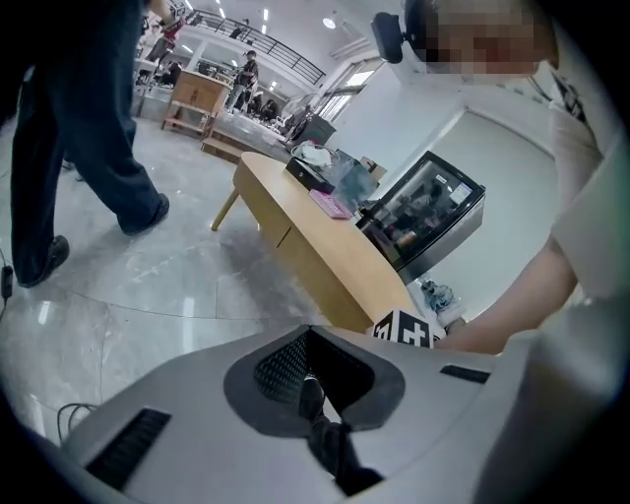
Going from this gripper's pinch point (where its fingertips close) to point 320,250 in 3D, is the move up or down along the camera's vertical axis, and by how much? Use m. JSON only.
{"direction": "up", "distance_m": 0.060}

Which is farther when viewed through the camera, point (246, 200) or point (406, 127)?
point (406, 127)

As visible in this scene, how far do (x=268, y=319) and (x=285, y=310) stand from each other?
109 mm

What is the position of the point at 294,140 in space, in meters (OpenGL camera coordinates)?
(-0.285, 1.966, -2.233)

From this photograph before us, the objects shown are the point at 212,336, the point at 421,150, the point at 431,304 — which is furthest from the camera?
the point at 421,150

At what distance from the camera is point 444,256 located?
0.783 meters

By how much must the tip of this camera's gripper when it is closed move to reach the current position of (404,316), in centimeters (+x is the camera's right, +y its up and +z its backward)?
(11.1, -2.8, -5.5)

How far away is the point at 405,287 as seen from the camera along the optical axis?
2.032ft

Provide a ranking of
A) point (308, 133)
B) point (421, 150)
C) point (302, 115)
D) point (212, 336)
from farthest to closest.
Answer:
point (302, 115), point (308, 133), point (421, 150), point (212, 336)

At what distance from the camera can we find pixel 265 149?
1.806 m

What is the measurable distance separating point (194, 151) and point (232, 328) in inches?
66.06

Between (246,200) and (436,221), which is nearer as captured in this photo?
(246,200)

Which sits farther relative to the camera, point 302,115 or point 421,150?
point 302,115

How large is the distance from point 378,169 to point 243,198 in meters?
1.781

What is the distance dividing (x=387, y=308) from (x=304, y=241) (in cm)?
29.8

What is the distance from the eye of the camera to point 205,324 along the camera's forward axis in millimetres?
453

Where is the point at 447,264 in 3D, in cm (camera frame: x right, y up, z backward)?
(133.6, -10.9, -117.2)

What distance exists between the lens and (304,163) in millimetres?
740

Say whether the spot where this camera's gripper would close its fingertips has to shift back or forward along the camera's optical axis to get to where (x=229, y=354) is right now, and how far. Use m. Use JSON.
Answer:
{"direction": "back", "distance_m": 0.043}

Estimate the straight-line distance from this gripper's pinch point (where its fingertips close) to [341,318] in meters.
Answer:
0.296

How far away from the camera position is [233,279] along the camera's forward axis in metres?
0.648

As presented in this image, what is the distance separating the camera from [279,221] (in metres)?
0.425

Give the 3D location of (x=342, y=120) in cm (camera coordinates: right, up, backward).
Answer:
(64.0, 276.4, -247.9)

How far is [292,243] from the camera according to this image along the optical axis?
16.27 inches

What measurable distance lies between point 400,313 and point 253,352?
0.583 ft

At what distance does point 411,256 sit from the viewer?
0.661 m

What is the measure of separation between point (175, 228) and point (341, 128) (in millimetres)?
3287
